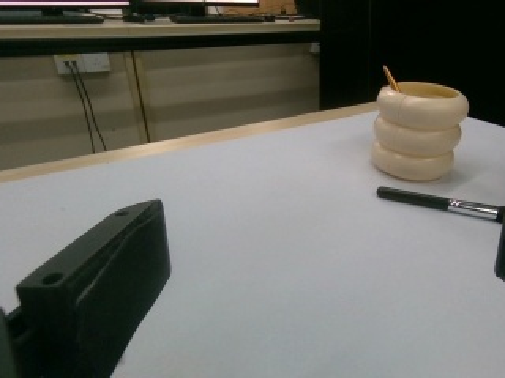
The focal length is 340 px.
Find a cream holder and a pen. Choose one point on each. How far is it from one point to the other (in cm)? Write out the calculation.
Cream holder: at (423, 112), depth: about 36.4 cm
Pen: at (488, 211), depth: about 34.0 cm
Difference across the image: about 11.9 cm
Depth difference = 36.4 - 34.0 = 2.4 cm
Total distance = sqrt(difference across the image^2 + depth difference^2) = sqrt(11.9^2 + 2.4^2) = 12.1 cm
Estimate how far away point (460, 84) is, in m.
1.173
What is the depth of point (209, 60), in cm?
154.5
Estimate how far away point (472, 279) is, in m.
0.267
